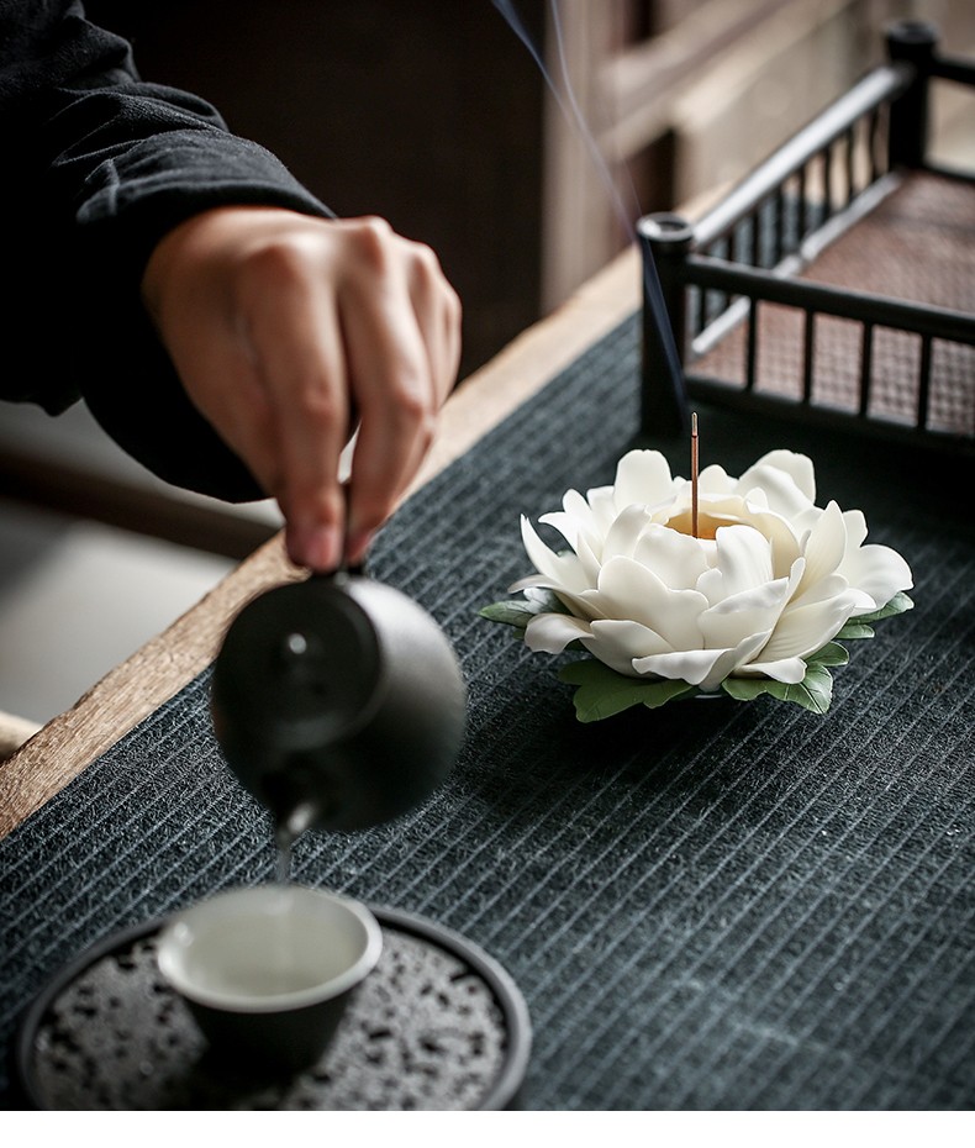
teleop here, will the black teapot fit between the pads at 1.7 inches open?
No.
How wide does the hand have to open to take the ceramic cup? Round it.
Roughly 3 inches.
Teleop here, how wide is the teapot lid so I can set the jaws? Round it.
Roughly 2 inches.
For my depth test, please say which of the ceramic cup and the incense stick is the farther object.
The incense stick.
